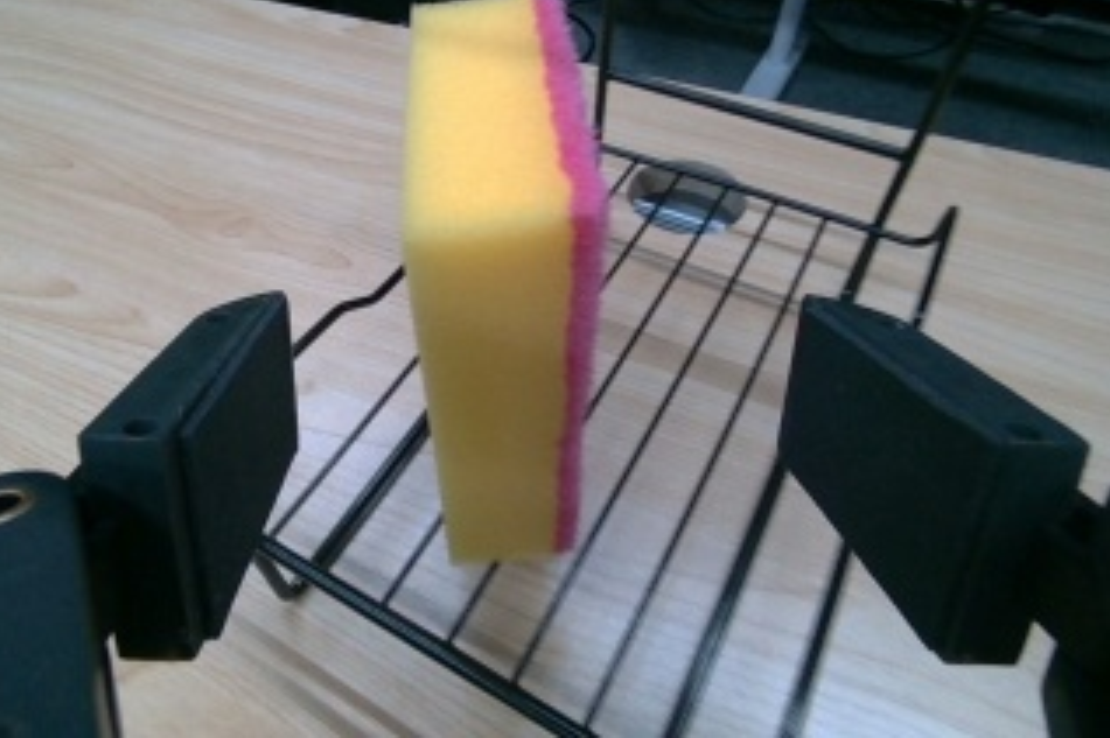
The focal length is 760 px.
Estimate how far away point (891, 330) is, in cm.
8.8
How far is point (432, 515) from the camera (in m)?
0.23
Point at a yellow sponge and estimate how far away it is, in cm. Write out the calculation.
Location: (495, 267)
Edges: (407, 276), (600, 276)
Span in pixels = 600 - 407 = 193 px
Actual span ≈ 2.8 cm
Depth = focal length · actual span / span in pixels = 760 · 2.8 / 193 = 11.0 cm
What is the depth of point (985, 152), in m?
0.34
